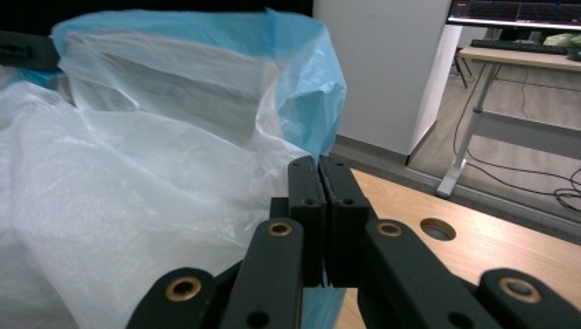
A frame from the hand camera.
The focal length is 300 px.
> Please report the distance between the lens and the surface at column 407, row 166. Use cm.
Close to 181.8 cm.
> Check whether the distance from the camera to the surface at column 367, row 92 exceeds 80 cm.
Yes
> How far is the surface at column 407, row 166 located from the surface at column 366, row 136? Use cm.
31.2 cm
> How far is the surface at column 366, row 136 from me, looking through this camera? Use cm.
190.7 cm, roughly.
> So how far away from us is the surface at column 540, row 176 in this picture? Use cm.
The camera is 178.6 cm from the surface at column 540, row 176.
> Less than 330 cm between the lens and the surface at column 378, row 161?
Yes
